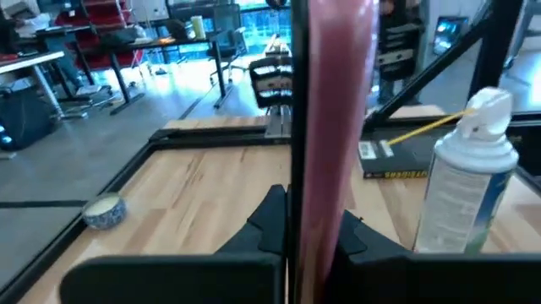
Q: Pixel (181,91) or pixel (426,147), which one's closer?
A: pixel (426,147)
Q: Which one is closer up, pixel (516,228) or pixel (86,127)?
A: pixel (516,228)
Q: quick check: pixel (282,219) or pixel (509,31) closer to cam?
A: pixel (282,219)
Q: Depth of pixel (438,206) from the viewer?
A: 26.1 cm
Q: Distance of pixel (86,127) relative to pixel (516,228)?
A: 395.1 cm
